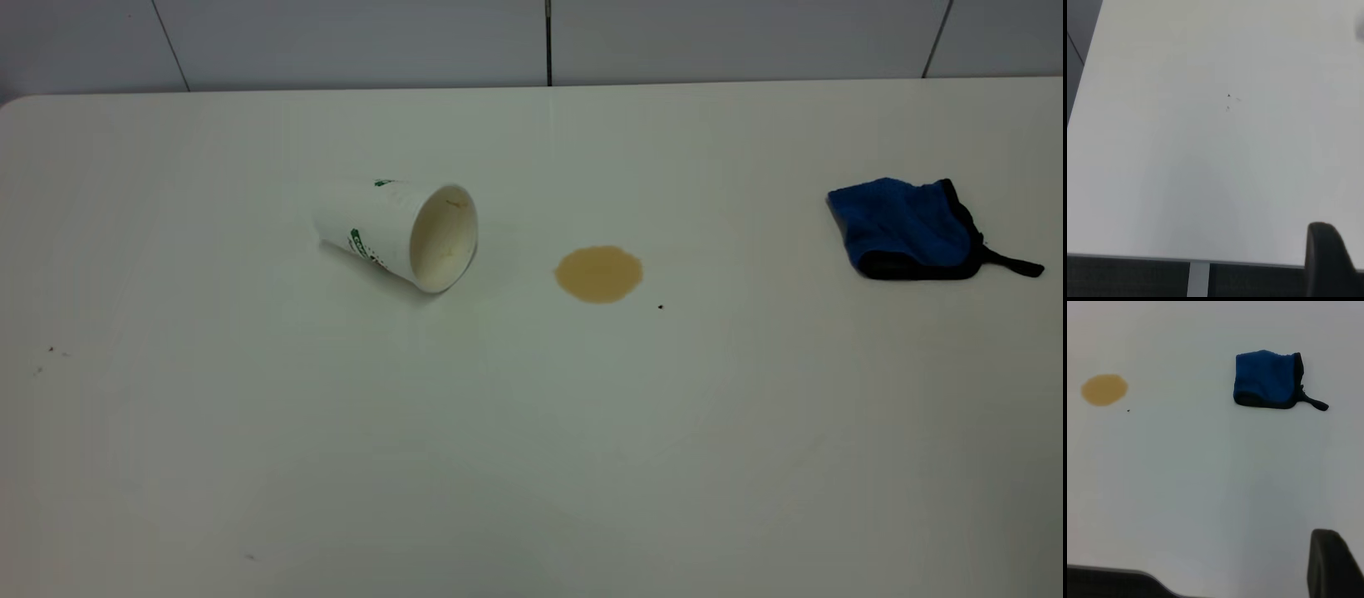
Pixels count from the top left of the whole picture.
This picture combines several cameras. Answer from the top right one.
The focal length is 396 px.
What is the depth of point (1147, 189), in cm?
51.5
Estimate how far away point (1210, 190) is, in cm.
51.1
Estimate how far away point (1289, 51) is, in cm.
60.9
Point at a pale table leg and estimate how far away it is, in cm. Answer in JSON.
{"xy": [1197, 289], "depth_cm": 126.9}
